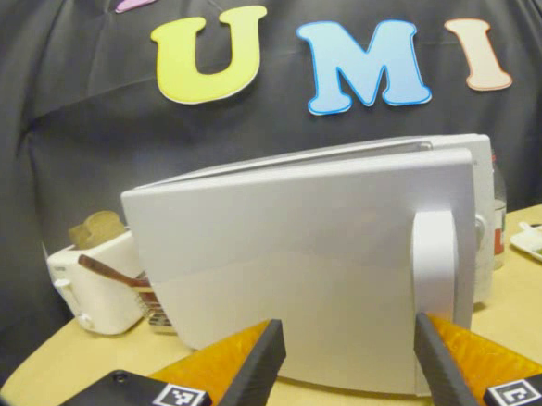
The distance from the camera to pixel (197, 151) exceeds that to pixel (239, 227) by 0.550 m.
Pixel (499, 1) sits 0.603 m from the camera.
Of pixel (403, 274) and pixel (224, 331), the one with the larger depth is pixel (224, 331).
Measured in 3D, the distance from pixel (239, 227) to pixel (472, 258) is 0.154 m.
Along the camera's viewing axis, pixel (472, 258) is 0.136 m out.
